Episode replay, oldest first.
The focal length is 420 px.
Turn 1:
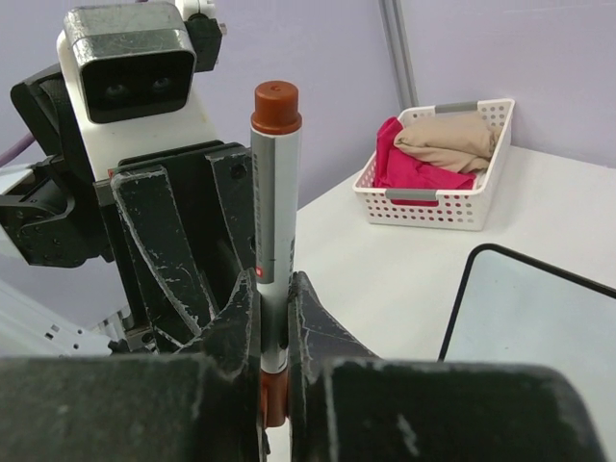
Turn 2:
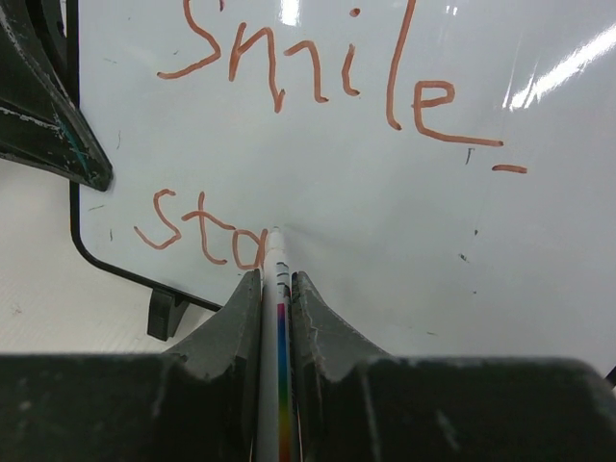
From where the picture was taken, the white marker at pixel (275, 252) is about 16.5 centimeters away.
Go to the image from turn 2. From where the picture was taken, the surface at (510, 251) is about 18.9 centimeters away.
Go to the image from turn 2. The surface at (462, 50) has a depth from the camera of 16.0 centimeters.
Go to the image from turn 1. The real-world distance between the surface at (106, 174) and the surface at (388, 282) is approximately 50.9 centimeters.
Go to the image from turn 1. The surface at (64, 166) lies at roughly 24.1 centimeters from the camera.
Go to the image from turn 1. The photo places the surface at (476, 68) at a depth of 78.6 centimeters.
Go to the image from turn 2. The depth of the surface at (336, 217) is 19.9 centimeters.
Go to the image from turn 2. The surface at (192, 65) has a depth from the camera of 18.4 centimeters.
